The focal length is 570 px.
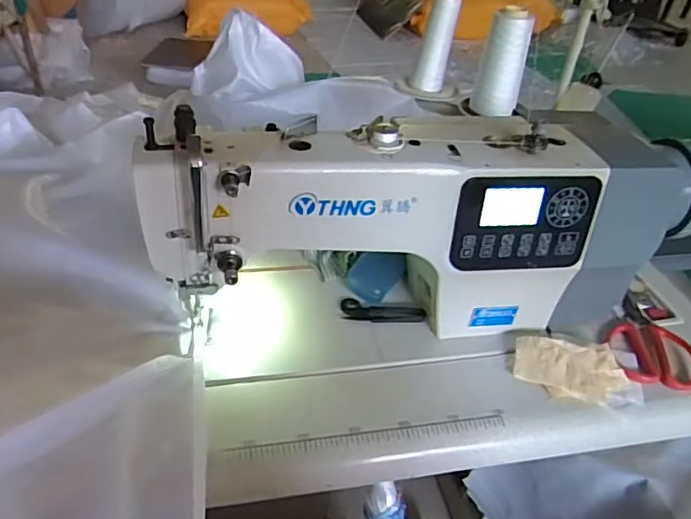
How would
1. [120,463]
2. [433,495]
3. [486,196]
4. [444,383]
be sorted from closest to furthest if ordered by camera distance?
[120,463]
[486,196]
[444,383]
[433,495]

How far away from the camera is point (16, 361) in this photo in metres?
0.550

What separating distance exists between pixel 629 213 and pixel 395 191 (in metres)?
0.302

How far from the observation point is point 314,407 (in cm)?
57.3

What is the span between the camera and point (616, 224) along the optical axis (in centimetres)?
68.1

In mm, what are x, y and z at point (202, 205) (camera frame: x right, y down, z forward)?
(-131, -50, 522)

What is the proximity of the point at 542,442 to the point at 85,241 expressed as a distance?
1.947 ft

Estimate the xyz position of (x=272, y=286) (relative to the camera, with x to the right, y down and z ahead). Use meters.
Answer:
(-0.096, 0.035, 0.755)

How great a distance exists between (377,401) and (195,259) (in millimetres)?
235

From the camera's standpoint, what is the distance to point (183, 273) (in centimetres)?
57.8

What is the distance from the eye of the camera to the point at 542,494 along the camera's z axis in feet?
3.108

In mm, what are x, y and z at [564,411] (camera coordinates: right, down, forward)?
(234, 162, 620)

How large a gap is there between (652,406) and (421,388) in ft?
0.843

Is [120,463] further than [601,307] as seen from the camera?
No

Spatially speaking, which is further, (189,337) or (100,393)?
(189,337)

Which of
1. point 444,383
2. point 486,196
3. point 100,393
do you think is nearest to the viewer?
point 100,393

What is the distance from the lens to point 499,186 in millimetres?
562

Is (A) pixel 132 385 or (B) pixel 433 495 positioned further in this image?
(B) pixel 433 495

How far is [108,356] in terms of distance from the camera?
0.578 meters

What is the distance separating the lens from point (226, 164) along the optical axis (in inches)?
19.91

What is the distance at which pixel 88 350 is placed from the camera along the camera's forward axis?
0.584 meters

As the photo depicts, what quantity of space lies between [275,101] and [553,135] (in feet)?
3.023

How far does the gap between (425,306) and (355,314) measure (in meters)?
0.085
